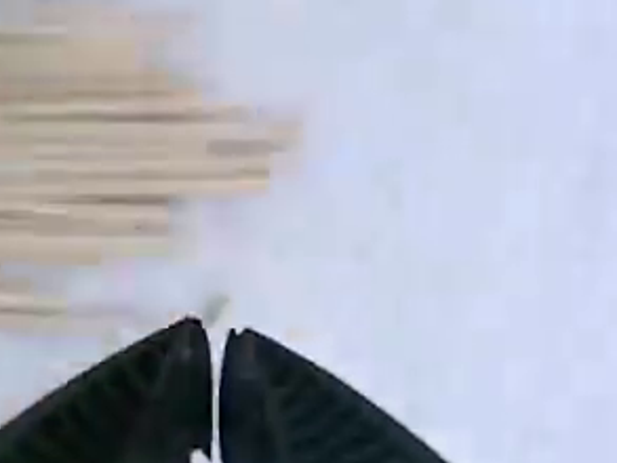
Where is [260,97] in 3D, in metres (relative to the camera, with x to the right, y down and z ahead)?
(-0.014, -0.039, 0.273)

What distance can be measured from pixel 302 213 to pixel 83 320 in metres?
0.070

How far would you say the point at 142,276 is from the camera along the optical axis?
0.270m

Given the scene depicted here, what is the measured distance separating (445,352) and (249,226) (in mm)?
72

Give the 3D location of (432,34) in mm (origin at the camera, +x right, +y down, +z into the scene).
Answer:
(37, -59, 283)

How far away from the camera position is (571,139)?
295mm

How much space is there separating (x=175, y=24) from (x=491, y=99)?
0.319 ft

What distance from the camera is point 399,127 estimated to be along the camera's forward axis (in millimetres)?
283

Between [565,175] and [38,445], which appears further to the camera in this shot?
[565,175]

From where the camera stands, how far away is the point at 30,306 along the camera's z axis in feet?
0.865

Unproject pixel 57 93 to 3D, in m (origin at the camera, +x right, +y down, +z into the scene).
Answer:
(-0.069, -0.038, 0.257)

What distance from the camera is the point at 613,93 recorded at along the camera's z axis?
0.971ft

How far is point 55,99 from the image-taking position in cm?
25.7

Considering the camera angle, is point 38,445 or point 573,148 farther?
point 573,148

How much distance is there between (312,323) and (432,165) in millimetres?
59

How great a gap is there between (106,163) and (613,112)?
15.5cm

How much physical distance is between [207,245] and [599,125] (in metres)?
0.126

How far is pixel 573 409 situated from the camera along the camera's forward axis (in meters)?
0.304

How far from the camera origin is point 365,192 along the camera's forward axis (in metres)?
0.283

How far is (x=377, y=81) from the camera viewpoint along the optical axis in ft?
0.920
